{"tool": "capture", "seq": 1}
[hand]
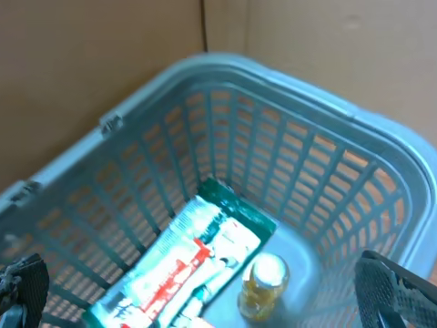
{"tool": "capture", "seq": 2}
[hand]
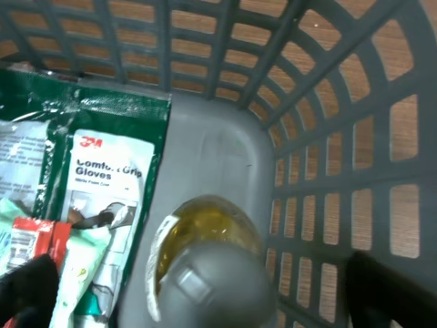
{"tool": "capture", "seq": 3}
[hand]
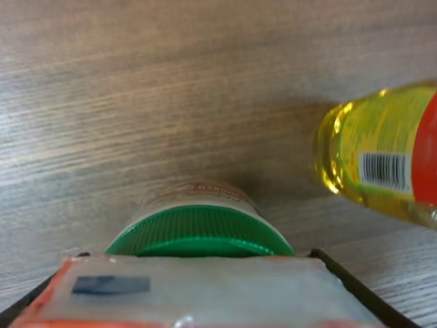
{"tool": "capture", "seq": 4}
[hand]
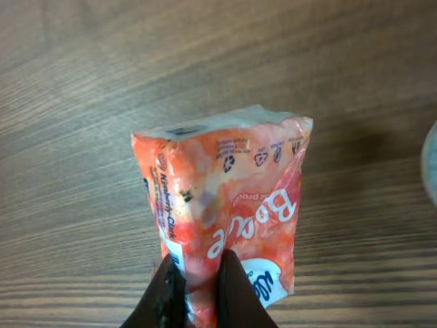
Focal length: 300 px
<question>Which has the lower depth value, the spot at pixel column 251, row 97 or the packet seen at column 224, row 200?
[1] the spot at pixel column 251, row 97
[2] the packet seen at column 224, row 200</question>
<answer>2</answer>
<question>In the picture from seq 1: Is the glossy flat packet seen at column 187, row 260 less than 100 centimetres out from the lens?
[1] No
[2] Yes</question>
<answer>2</answer>
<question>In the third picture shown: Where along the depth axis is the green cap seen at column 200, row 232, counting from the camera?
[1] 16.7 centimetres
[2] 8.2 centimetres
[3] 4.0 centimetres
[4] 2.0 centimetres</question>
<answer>2</answer>
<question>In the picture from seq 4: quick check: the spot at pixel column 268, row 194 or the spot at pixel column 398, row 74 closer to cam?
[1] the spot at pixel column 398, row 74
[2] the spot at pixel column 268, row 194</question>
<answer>2</answer>
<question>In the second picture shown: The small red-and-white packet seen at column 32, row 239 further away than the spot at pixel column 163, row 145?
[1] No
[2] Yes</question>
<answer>1</answer>
